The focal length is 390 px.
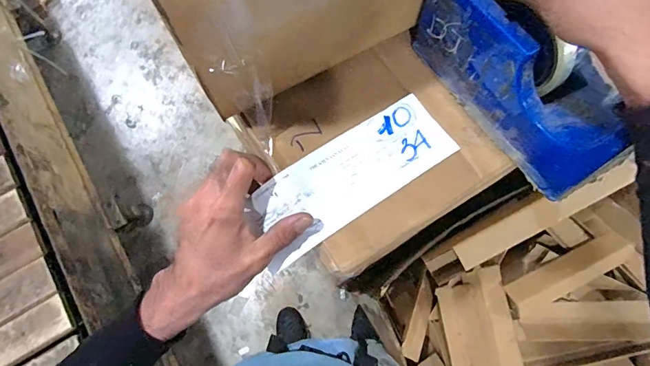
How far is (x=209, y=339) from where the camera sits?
1457 mm

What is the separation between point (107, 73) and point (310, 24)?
1.80 m

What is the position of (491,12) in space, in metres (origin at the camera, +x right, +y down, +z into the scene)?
(0.126, -0.129, 0.297)

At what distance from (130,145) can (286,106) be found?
1.55 meters

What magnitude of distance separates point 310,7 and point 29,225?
102.0 cm

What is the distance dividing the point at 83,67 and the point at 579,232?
79.93 inches

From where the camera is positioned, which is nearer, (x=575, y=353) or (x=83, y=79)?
(x=575, y=353)

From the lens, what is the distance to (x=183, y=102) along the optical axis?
5.606 ft

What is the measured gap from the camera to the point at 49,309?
91.4 centimetres

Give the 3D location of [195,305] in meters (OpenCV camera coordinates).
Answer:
(-0.108, 0.103, 0.329)

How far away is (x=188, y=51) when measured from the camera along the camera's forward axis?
0.27m

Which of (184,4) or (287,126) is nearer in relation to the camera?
(184,4)

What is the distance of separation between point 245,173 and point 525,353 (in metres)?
0.80

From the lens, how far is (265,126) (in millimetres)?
360

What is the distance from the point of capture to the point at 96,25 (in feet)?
6.07

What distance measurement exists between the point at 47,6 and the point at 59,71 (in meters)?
0.40

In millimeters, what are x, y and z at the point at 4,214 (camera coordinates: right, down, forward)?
(-795, 78, 972)

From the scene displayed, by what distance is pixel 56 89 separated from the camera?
1.73m

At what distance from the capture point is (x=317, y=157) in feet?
1.17

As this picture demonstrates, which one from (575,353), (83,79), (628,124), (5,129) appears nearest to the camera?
(628,124)

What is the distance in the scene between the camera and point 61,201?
1.11 meters

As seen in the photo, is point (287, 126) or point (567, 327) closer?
point (287, 126)

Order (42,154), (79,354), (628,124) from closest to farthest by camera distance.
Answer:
(628,124), (79,354), (42,154)
